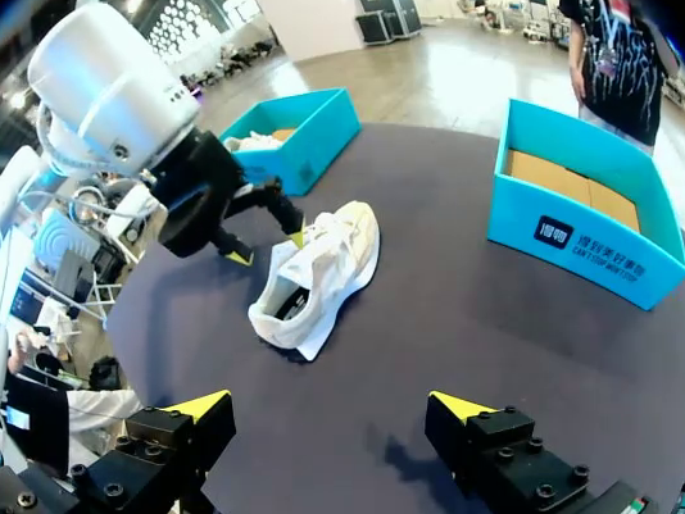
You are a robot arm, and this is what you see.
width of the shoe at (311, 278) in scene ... 5 inches
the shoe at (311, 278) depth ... 14 inches
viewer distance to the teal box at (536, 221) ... 11 inches
